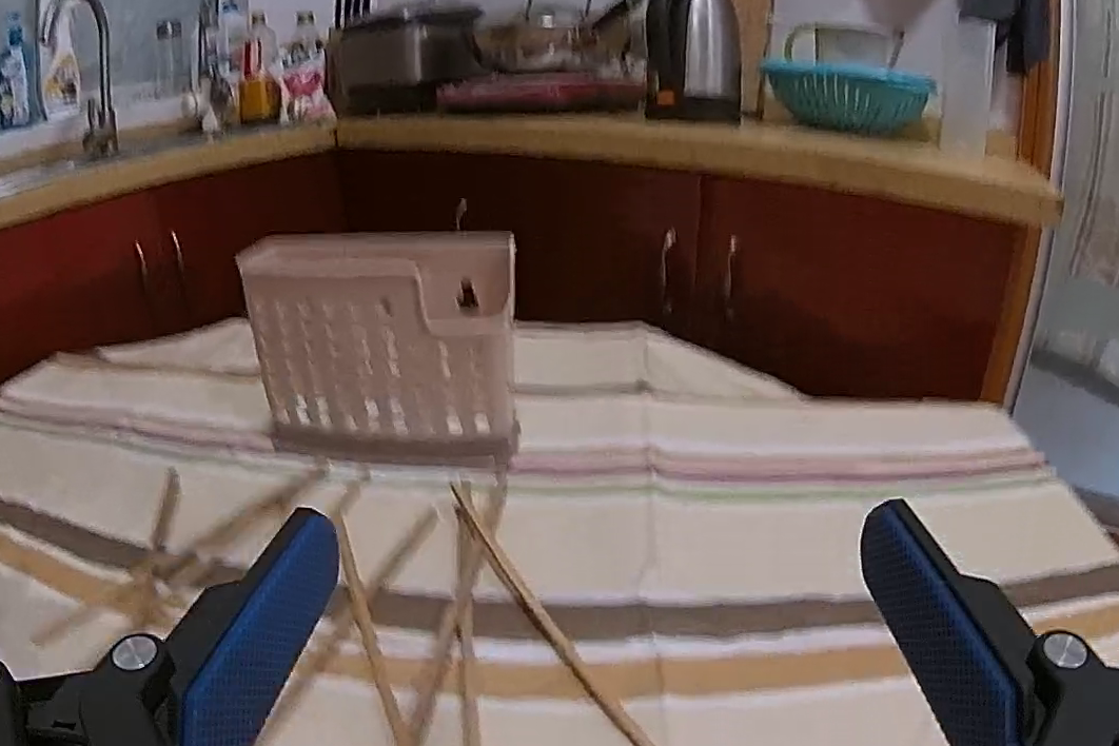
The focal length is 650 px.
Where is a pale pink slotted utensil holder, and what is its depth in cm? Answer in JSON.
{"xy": [384, 339], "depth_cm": 39.7}
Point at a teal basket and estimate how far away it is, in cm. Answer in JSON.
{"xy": [847, 92], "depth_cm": 87.8}
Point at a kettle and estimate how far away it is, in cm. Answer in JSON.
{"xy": [692, 64], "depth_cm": 87.2}
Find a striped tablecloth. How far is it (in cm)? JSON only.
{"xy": [806, 530], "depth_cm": 37.5}
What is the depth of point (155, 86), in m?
1.292
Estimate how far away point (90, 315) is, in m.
0.743
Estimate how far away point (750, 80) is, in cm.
116.3
